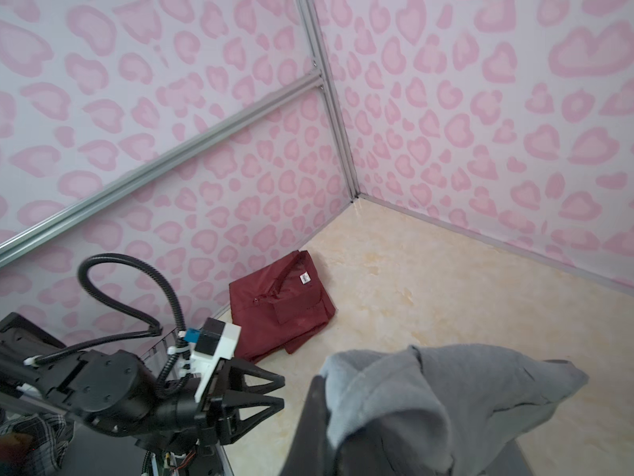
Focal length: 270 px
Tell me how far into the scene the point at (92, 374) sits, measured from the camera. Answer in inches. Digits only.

11.7

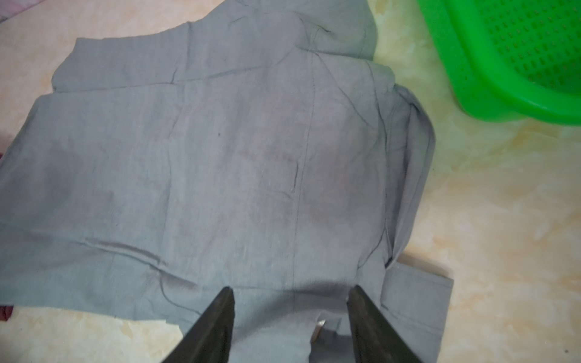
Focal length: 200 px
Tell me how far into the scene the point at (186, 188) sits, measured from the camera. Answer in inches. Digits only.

11.3

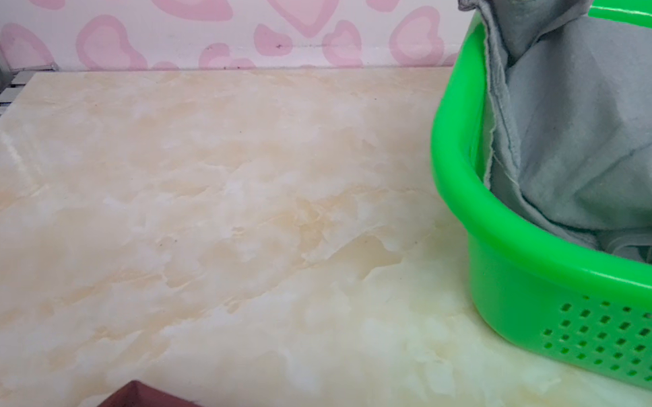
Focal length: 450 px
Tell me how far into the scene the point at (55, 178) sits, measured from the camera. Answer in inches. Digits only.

12.7

